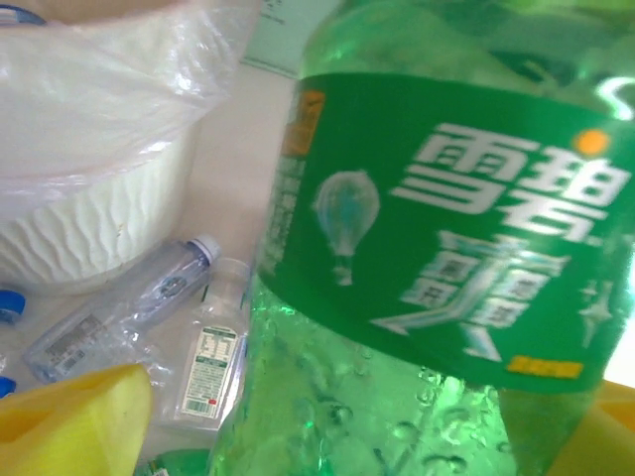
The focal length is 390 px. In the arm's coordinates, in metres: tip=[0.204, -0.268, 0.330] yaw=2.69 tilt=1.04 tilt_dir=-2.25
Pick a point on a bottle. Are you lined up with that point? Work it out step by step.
Bottle: pixel (205, 396)
Where the gripper would land, going straight down: (209, 447)
Offset right in the image ≈ -0.009 m
Offset up in the image ≈ 0.035 m
Image right, in the arm's axes = (cos(yaw), sin(yaw)) = (cos(2.69), sin(2.69)) = (-0.900, 0.436)
Image up, in the arm's axes = (-sin(yaw), cos(yaw)) = (-0.436, -0.900)
Move = offset right × image right + offset up × image up = -0.009 × (-0.900, 0.436) + 0.035 × (-0.436, -0.900) = (-0.007, -0.035) m
Goal = tip + move = (0.204, -0.268) + (-0.007, -0.035) = (0.197, -0.303) m
Length of the move = √((-0.007)² + (-0.035)²) = 0.036 m
Lined up (within 0.02 m)? 0.036 ≥ 0.02, so no
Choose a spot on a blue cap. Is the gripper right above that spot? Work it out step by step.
Blue cap: pixel (12, 301)
Where the gripper would land, going straight down: (209, 447)
Offset right in the image ≈ -0.174 m
Offset up in the image ≈ 0.105 m
Image right, in the arm's axes = (cos(yaw), sin(yaw)) = (cos(2.69), sin(2.69)) = (-0.900, 0.436)
Image up, in the arm's axes = (-sin(yaw), cos(yaw)) = (-0.436, -0.900)
Move = offset right × image right + offset up × image up = -0.174 × (-0.900, 0.436) + 0.105 × (-0.436, -0.900) = (0.111, -0.170) m
Goal = tip + move = (0.204, -0.268) + (0.111, -0.170) = (0.315, -0.438) m
Length of the move = √(0.111² + (-0.170)²) = 0.203 m
Lined up (within 0.02 m)? 0.203 ≥ 0.02, so no
